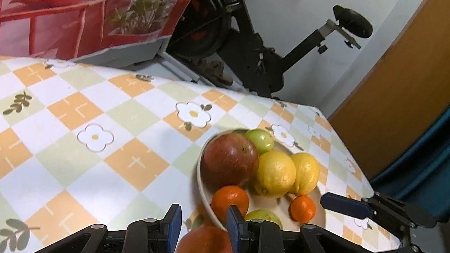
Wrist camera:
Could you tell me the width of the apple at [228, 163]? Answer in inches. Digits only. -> 2.6
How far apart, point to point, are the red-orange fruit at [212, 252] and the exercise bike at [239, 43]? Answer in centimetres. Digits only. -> 118.8
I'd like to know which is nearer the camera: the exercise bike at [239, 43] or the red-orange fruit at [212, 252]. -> red-orange fruit
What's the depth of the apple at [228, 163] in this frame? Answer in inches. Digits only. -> 9.6
